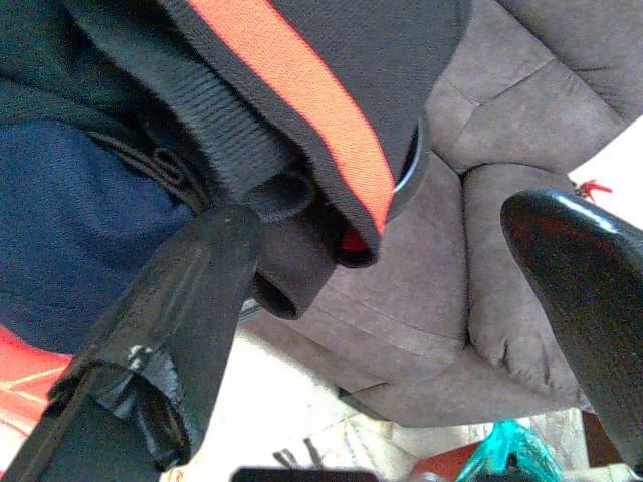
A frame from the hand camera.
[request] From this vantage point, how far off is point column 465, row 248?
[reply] 806 mm.
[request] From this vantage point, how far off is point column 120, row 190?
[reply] 101 mm.
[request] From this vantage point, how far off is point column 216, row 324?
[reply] 74 mm.
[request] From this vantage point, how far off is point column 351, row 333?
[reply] 674 mm.
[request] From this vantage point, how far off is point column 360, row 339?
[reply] 681 mm.
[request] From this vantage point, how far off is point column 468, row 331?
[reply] 705 mm.
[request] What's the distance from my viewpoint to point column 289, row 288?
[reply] 138 mm.
